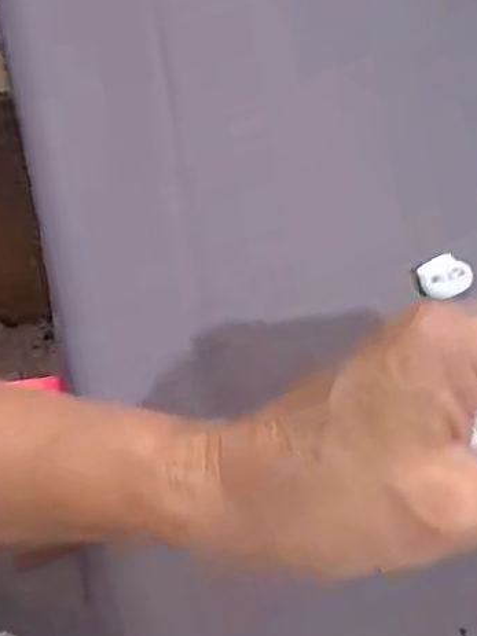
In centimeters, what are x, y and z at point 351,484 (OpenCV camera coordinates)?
(2.8, 4.1, 18.9)

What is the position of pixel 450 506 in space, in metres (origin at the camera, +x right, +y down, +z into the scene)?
(0.053, 0.047, 0.188)

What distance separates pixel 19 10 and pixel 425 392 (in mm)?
914

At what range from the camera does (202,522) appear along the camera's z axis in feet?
0.670

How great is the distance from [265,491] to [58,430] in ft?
0.216

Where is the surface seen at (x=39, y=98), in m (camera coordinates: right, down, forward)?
(-0.263, -0.294, 1.096)

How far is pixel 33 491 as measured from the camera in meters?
0.225

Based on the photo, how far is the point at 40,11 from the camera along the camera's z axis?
95.4cm

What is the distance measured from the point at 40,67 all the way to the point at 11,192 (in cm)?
29.8

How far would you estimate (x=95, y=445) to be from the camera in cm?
22.0

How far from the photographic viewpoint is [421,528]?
0.619 ft

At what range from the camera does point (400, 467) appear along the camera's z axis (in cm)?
18.9

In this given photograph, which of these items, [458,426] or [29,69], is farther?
[29,69]

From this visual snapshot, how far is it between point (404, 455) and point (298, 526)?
1.27 inches

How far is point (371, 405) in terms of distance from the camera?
0.192m

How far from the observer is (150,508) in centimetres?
21.1

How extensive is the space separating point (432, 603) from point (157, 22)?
0.891 m

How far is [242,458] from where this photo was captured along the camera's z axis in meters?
0.206
